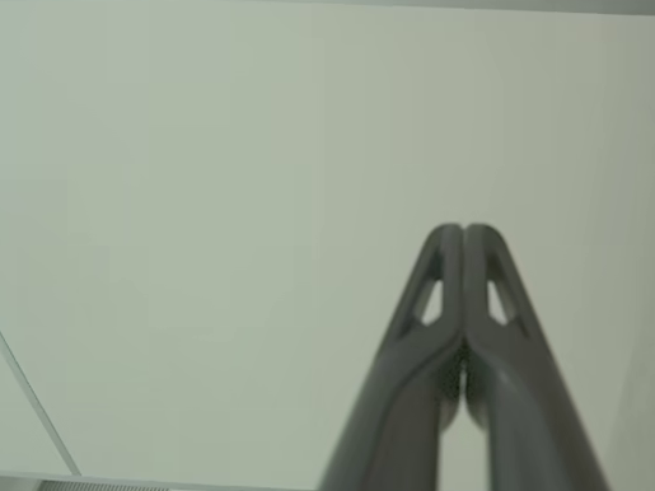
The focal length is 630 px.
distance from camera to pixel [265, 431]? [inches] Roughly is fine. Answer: 46 inches, roughly.
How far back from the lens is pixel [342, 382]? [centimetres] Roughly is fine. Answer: Approximately 104 centimetres.
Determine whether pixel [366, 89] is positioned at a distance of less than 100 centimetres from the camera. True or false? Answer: true
